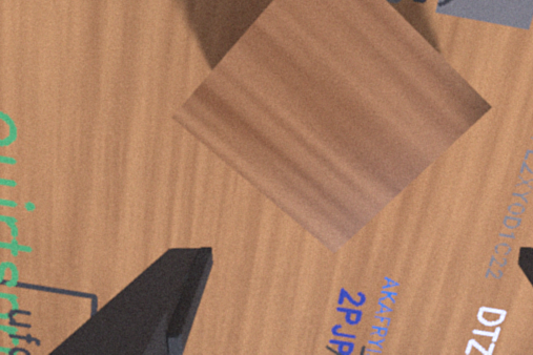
Q: alignment move for the block?
A: 0.7 cm left and 3.1 cm up
Q: How far is the surface at [141, 92] from the end of the gripper fingers?
A: 8.0 cm
